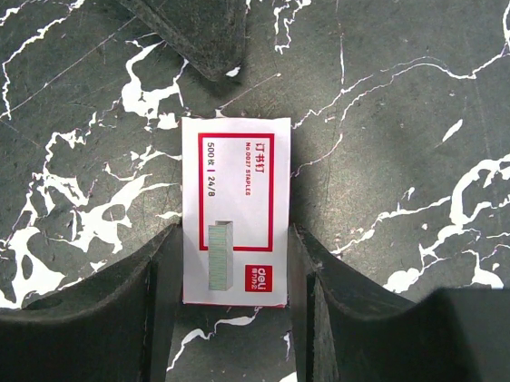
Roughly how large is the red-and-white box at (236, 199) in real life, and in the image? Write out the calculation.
True size ≈ 6.6 cm
Edges: (236, 118), (236, 304)
Apparent size = 304 - 118 = 186 px
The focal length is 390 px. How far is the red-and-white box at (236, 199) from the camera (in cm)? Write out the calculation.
Distance from the camera = focal length · true size / apparent size = 390 · 6.6 / 186 = 13.8 cm
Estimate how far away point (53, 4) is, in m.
0.146
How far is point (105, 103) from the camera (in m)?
0.149
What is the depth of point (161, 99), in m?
0.149
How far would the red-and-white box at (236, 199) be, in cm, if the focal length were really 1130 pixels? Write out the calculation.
Distance from the camera = focal length · true size / apparent size = 1130 · 6.6 / 186 = 40.1 cm
